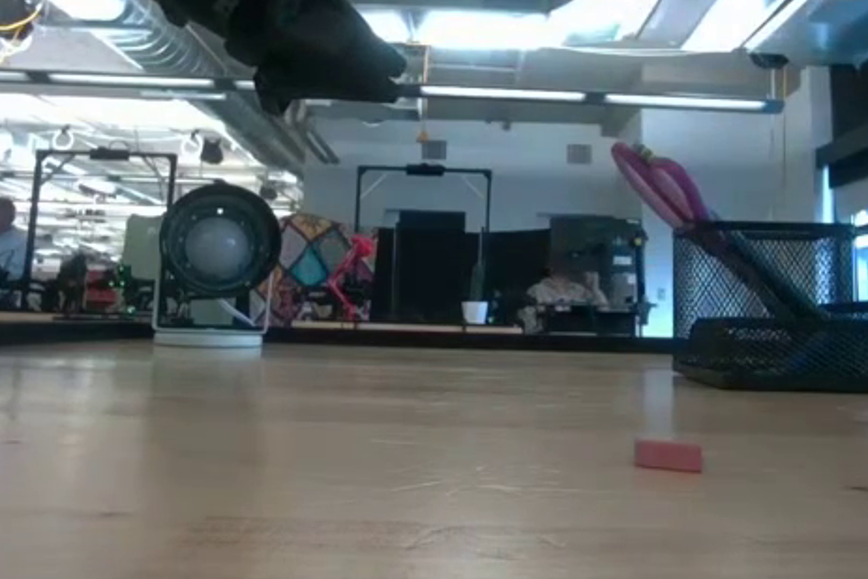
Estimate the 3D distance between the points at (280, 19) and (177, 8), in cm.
8.1
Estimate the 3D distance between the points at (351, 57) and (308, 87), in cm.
5.3
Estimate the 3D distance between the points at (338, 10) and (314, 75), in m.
0.05
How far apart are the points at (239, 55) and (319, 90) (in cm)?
5.2
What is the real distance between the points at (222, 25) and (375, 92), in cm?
9.5
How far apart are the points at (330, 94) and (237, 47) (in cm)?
6.0
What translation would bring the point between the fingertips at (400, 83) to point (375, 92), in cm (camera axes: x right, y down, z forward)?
-1.7, 0.3, 1.1
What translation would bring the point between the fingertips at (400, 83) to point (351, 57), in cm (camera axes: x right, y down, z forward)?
-2.4, -0.6, -3.1
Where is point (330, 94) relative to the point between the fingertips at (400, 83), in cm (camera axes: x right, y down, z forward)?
-4.6, 0.3, 1.3
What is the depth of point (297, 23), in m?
0.33
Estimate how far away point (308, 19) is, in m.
0.34
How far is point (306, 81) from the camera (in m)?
0.39
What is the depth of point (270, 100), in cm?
41.8
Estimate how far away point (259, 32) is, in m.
0.36
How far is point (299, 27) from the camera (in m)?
0.33
